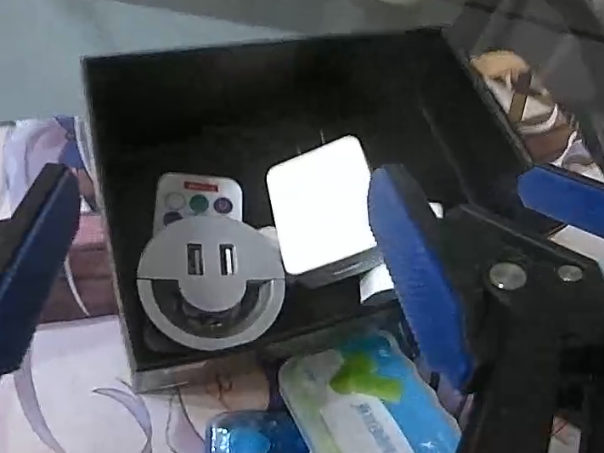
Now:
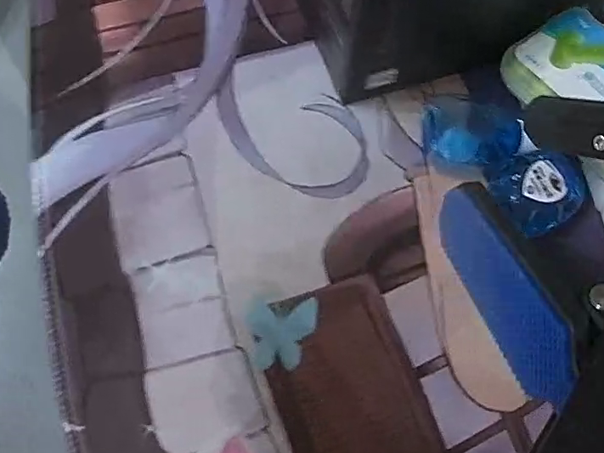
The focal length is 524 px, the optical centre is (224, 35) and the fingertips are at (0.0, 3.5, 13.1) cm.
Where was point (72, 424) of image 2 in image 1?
out of view
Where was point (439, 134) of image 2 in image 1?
[226, 434]
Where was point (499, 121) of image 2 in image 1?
[290, 430]
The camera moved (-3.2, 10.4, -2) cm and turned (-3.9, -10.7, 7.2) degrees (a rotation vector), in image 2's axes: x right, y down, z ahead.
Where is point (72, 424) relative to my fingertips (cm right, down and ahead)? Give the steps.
Match in image 1: out of view, so can't triangulate
Depth ≈ 12.6 cm
Right of the camera ≈ -4.8 cm
Down from the camera ≈ 12.3 cm
From the fingertips = (right, down, depth) - fingertips = (-4.8, 12.3, 12.6) - (0.0, 3.5, 13.1) = (-4.8, 8.8, -0.5) cm
Between the fingers? no
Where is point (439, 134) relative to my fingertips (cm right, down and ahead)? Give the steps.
Match in image 1: (226, 434)
Lens distortion: too large to triangulate
Depth ≈ 18.2 cm
Right of the camera ≈ 8.1 cm
Down from the camera ≈ 3.7 cm
From the fingertips = (right, down, depth) - fingertips = (8.1, 3.7, 18.2) - (0.0, 3.5, 13.1) = (8.1, 0.2, 5.1) cm
Between the fingers? no
